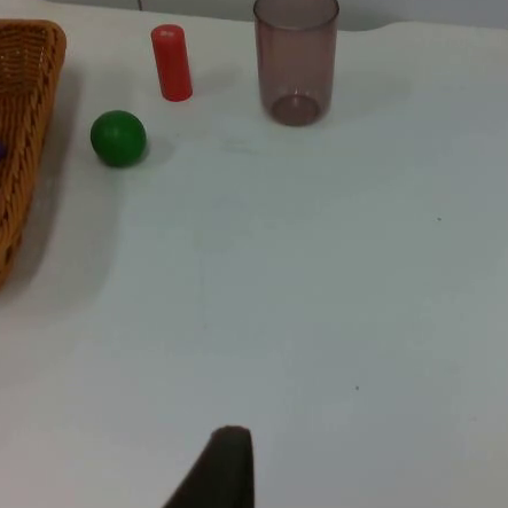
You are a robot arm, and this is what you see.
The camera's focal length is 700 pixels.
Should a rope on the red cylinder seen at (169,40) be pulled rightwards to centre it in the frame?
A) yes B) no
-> A
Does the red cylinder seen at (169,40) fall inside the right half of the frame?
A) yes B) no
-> B
